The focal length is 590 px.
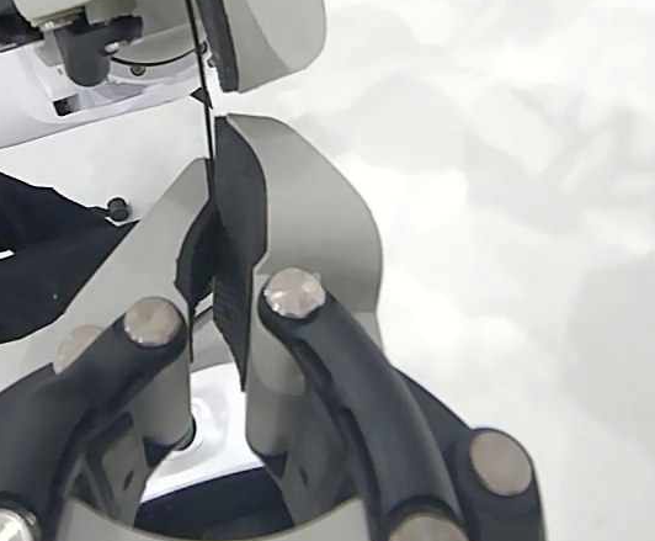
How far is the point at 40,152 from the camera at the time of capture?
1784 mm

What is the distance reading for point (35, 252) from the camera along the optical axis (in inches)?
38.43

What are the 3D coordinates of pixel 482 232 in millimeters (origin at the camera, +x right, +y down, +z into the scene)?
(77, -19, 326)

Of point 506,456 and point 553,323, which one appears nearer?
point 506,456

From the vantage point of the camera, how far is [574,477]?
28.9 centimetres

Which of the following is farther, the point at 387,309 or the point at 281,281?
the point at 387,309

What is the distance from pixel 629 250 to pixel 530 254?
0.043 meters

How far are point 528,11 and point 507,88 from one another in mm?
47

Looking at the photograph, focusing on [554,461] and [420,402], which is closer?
[420,402]

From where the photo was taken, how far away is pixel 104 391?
0.260 ft

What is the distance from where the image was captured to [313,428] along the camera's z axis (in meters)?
0.085

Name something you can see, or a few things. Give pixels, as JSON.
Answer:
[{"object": "zip tie", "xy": [206, 101]}]

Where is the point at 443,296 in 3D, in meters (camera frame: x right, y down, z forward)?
(0.057, 0.013, 0.333)

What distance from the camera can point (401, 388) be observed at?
0.080 m

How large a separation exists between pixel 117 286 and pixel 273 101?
35.3cm

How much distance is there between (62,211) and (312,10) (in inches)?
43.17

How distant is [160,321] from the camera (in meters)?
0.087

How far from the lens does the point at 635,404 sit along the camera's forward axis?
280 millimetres
